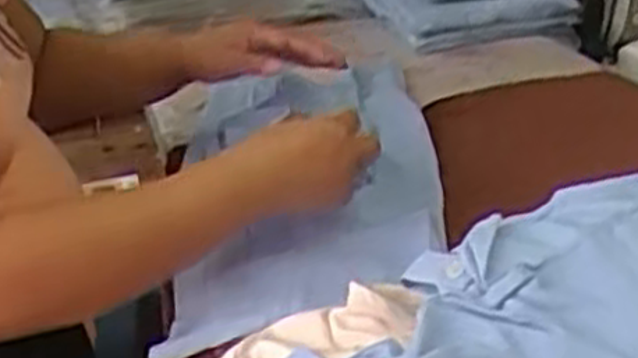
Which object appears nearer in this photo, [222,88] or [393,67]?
[222,88]

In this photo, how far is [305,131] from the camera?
0.753m

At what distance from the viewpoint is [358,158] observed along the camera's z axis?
786mm

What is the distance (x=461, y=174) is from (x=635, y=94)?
0.220 m

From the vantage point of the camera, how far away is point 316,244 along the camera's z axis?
2.597ft

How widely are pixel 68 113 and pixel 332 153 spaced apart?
719mm

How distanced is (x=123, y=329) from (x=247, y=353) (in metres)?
0.394

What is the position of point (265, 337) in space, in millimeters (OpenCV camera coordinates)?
(-30, 89, 579)

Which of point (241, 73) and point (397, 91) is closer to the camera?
point (241, 73)

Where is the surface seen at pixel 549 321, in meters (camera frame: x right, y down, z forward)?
(0.109, 0.067, 0.483)

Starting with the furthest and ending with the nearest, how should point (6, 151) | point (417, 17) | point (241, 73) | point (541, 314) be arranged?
point (417, 17)
point (241, 73)
point (6, 151)
point (541, 314)

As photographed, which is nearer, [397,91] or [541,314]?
[541,314]

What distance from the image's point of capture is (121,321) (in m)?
0.933

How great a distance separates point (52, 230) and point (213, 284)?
0.138 metres

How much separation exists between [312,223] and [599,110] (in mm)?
450

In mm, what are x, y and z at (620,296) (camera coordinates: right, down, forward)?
(144, 56, 488)

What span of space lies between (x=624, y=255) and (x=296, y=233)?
317 mm

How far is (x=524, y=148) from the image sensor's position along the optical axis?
1076mm

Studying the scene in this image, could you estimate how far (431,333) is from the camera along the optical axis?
47.6 centimetres

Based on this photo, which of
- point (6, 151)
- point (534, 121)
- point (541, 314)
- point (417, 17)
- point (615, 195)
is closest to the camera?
point (541, 314)

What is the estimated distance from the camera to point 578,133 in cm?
109.4

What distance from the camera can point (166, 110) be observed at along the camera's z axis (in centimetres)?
107.6

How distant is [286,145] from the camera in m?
0.744
